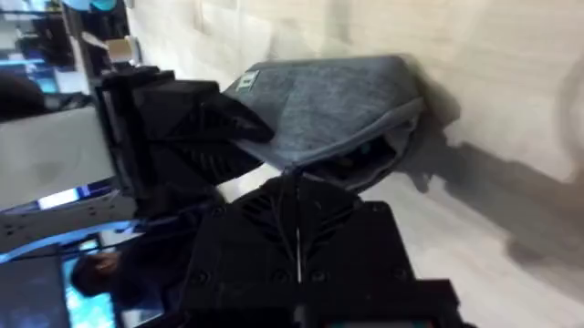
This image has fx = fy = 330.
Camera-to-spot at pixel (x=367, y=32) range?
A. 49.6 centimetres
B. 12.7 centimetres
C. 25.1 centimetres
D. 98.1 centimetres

C.

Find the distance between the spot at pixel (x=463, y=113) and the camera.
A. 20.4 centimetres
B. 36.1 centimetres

A.

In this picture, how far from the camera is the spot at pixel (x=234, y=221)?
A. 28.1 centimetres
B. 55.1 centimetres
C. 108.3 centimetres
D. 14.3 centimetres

D.

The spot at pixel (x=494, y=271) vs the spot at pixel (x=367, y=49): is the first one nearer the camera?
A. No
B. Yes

B.

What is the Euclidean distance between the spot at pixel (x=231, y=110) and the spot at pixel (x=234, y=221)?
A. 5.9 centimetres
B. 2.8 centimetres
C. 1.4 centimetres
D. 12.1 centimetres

D.

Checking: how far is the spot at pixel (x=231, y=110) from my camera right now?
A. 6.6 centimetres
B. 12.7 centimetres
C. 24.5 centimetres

C.

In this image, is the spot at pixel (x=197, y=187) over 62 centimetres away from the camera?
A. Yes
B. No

B.

